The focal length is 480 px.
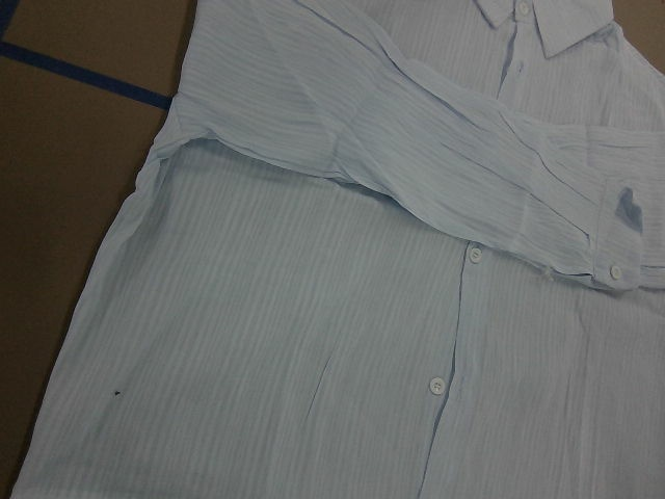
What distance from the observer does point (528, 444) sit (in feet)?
1.27

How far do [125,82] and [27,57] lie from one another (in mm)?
60

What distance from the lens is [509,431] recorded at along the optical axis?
383 mm

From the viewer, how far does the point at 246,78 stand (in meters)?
0.36

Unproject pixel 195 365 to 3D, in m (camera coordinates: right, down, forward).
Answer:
(-0.089, 0.073, 0.313)

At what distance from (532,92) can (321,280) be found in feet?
0.92

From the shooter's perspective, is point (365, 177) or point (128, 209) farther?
point (365, 177)

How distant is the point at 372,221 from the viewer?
1.228 feet

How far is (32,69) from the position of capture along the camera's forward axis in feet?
1.02

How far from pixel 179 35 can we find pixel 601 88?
0.41 metres

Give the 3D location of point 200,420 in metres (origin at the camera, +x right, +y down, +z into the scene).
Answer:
(-0.085, 0.108, 0.309)

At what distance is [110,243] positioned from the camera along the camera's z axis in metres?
0.31

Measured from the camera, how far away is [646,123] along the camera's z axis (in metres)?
0.50

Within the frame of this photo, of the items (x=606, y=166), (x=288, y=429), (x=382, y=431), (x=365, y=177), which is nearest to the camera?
(x=288, y=429)

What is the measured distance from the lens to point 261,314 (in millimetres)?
333

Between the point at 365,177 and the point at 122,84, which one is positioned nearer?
the point at 122,84

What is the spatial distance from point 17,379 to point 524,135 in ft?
1.42

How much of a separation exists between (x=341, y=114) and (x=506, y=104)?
16.6 cm

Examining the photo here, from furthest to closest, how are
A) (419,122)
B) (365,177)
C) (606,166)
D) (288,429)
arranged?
(606,166)
(419,122)
(365,177)
(288,429)

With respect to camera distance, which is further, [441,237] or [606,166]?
[606,166]

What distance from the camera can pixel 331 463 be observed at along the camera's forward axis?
13.09 inches

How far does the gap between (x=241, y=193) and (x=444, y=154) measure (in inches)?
6.90

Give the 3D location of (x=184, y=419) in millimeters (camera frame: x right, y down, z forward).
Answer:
(-94, 106, 306)
